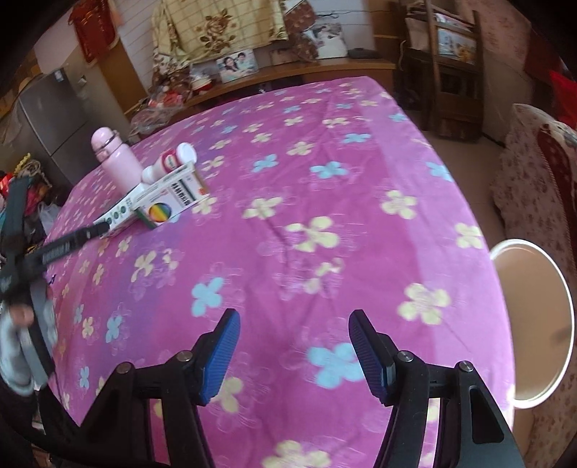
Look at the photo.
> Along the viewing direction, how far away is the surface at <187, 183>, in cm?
25.0 centimetres
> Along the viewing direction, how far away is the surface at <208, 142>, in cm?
39.6 centimetres
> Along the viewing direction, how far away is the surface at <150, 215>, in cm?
25.4 centimetres
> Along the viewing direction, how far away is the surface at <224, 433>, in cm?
12.1 centimetres
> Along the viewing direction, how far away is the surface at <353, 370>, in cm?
13.3 centimetres
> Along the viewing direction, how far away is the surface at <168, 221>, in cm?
27.3 centimetres
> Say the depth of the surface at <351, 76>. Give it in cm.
92.4 centimetres
